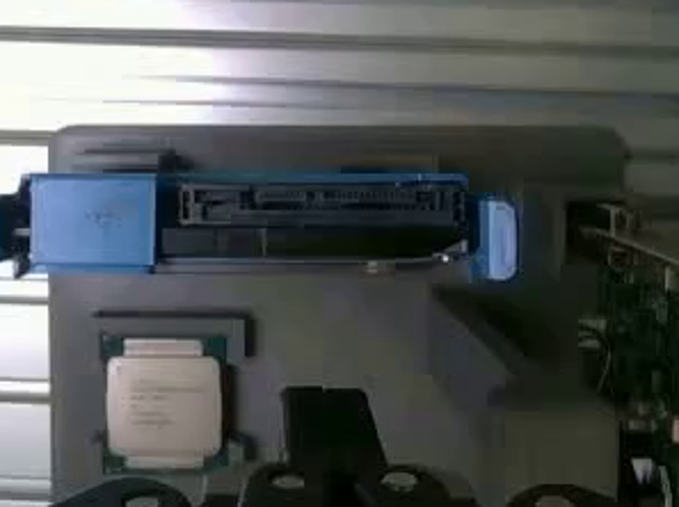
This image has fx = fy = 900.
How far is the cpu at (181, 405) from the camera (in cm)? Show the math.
Actual span ≈ 4.3 cm
Edges: (106, 405), (222, 405)
Span in the image = 222 - 106 = 116 px
Distance = focal length × actual span / span in the image = 900 × 4.3 / 116 = 33.4 cm
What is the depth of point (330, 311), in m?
0.341
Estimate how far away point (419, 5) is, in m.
0.343
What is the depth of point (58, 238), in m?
0.187
